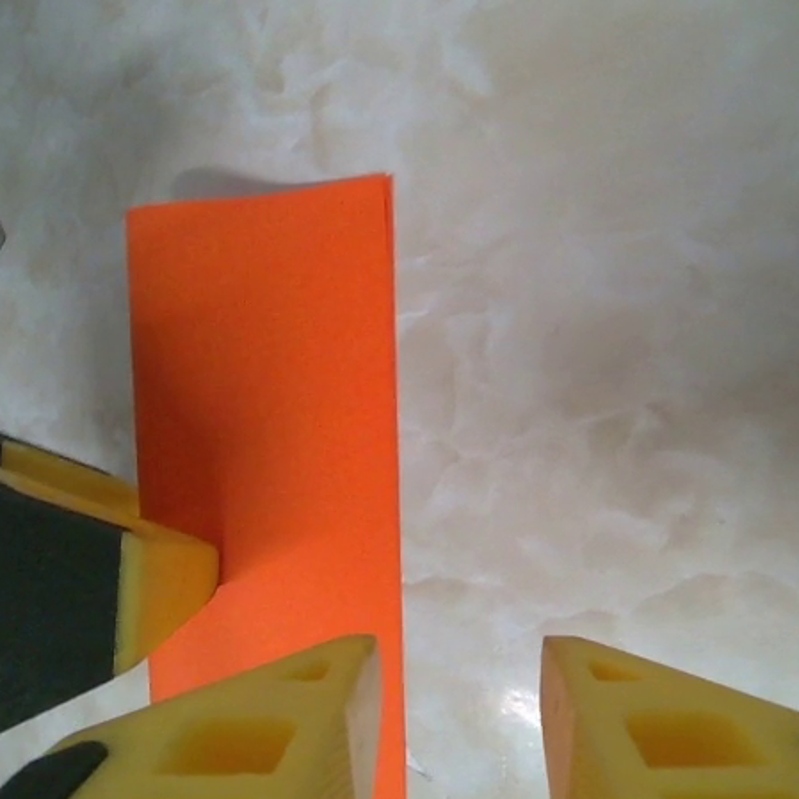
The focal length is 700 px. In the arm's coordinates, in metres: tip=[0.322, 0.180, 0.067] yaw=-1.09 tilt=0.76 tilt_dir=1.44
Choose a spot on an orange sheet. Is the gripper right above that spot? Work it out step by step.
Orange sheet: pixel (262, 296)
Spot straight below the gripper: (637, 575)
Offset right in the image ~ -0.109 m
Offset up in the image ~ 0.062 m
Image right, in the arm's axes = (cos(yaw), sin(yaw)) = (cos(-1.09), sin(-1.09)) = (0.462, -0.887)
Image up, in the arm's axes = (-sin(yaw), cos(yaw)) = (0.887, 0.462)
Move = offset right * image right + offset up * image up = -0.109 * (0.462, -0.887) + 0.062 * (0.887, 0.462) = (0.005, 0.125) m
Target = tip + move = (0.322, 0.180) + (0.005, 0.125) = (0.327, 0.305) m
Length of the move = sqrt(0.005**2 + 0.125**2) = 0.125 m
Lined up (within 0.02 m)? 0.125 >= 0.02, so no
